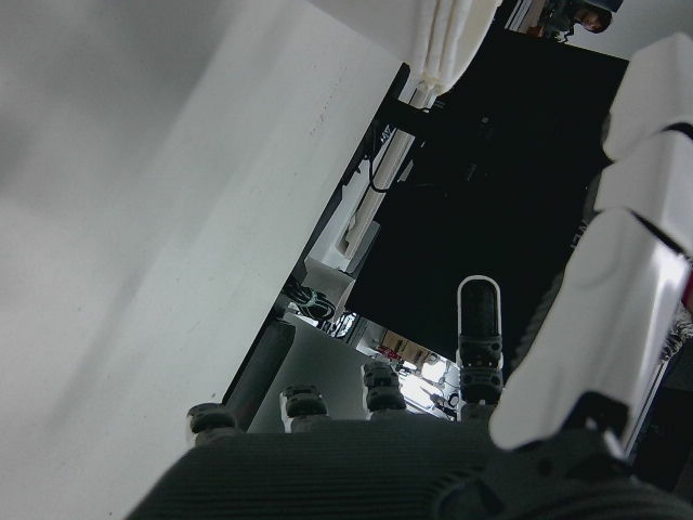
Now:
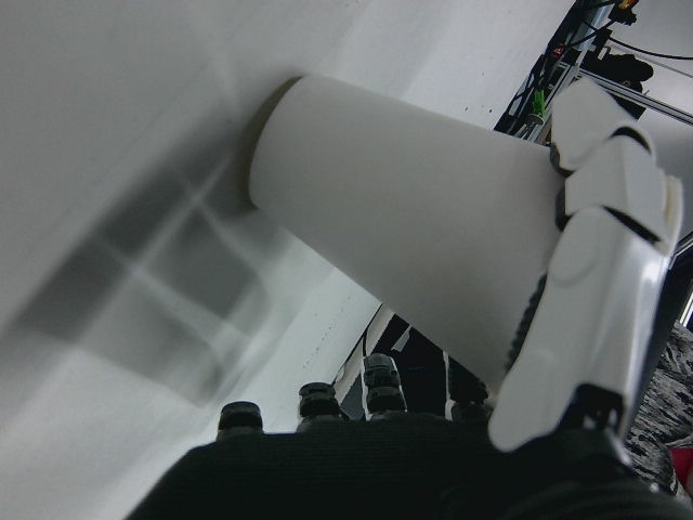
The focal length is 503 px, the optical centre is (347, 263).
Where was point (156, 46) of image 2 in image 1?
out of view
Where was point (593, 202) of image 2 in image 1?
moved
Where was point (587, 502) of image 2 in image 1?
on the gripper
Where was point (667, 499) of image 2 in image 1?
on the gripper
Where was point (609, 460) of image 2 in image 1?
on the gripper
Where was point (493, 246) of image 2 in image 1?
out of view
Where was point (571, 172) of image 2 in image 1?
on the gripper
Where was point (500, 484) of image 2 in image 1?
on the gripper
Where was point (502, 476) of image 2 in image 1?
on the gripper
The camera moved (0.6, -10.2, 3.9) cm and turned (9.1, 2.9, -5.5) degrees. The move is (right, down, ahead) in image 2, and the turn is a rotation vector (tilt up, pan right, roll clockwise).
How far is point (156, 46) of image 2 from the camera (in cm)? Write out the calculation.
In image 1: out of view, so can't triangulate
Depth by eye ≈ 11.3 cm
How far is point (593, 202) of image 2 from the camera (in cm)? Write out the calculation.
In image 1: it moved, so can't triangulate
Depth by eye ≈ 8.4 cm
